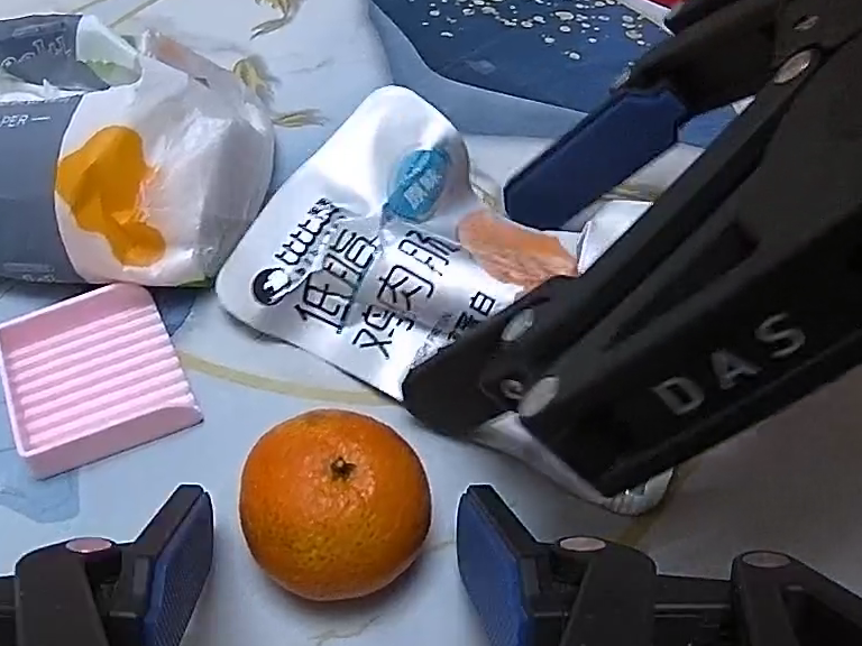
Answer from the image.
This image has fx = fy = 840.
### If a strip of tape covers one side edge of the picture far enough to hide the tissue pack but not the orange mandarin at (335, 503), which edge is it on: right or left?
left

### In the horizontal range covered by the tissue pack and the orange mandarin at (335, 503), is the orange mandarin at (335, 503) at the left or right end?
right

### For a grab at the centre of this view, which way should the robot correct to get the pink ridged tray at (93, 377), left or right?
left

